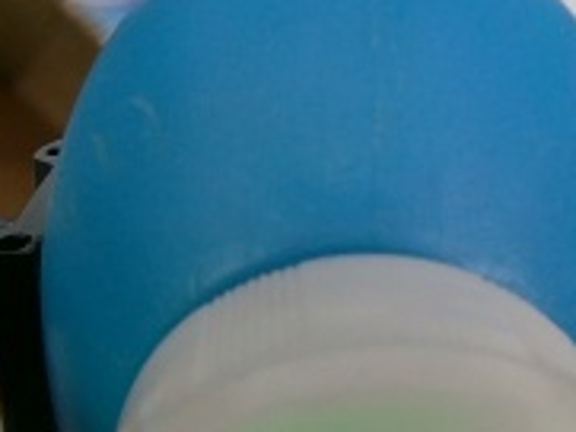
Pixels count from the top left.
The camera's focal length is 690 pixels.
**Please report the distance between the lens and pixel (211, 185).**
Its depth is about 7.9 centimeters.

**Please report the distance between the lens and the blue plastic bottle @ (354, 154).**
Its depth is about 7.9 centimeters.

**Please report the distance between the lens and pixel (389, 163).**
Its depth is about 7.9 centimeters.

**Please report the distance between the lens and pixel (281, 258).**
Its depth is about 7.7 centimeters.

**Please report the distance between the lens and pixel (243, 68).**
Its depth is about 8.1 centimeters.

